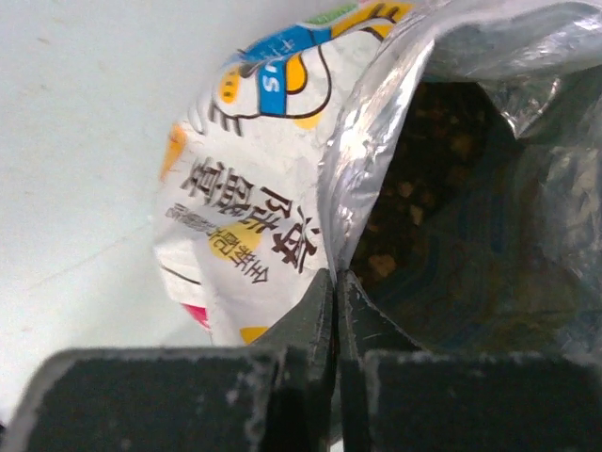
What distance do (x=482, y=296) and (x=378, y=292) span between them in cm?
7.0

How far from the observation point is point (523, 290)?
0.701 ft

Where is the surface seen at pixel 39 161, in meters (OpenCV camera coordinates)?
(-0.195, -0.049, 0.321)

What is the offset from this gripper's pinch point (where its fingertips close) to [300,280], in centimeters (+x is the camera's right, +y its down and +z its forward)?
(-1.2, 0.5, 2.5)

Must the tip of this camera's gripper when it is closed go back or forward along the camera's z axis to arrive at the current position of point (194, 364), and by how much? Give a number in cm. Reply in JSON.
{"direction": "back", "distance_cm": 11.4}

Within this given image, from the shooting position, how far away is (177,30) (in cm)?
32.0

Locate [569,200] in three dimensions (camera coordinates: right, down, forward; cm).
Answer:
(13.8, -1.3, 19.6)

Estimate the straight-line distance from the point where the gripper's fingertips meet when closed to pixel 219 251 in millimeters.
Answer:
69

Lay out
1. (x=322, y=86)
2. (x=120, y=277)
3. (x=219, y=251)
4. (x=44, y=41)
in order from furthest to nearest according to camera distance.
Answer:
(x=120, y=277) > (x=44, y=41) > (x=219, y=251) > (x=322, y=86)

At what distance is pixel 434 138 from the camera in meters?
0.278

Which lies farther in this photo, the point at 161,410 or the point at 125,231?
the point at 125,231

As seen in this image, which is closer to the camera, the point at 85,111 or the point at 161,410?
the point at 161,410

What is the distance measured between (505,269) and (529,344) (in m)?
0.052

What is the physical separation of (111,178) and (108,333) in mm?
147

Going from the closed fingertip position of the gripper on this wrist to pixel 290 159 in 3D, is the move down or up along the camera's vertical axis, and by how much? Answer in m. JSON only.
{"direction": "up", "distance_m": 0.047}

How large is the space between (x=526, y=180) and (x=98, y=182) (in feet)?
1.036

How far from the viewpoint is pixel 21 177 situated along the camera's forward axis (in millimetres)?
320

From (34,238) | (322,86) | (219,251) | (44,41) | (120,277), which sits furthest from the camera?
(120,277)

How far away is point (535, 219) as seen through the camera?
8.56 inches

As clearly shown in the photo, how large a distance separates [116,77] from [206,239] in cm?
19.1

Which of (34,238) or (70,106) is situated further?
(34,238)

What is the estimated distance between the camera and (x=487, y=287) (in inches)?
9.21

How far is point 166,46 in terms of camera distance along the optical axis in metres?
0.321

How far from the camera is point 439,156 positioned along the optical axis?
0.923ft

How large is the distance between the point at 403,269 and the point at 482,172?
87 millimetres

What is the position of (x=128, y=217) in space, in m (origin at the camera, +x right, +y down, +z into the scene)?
(-0.145, -0.008, 0.357)

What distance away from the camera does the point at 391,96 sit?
0.122 metres
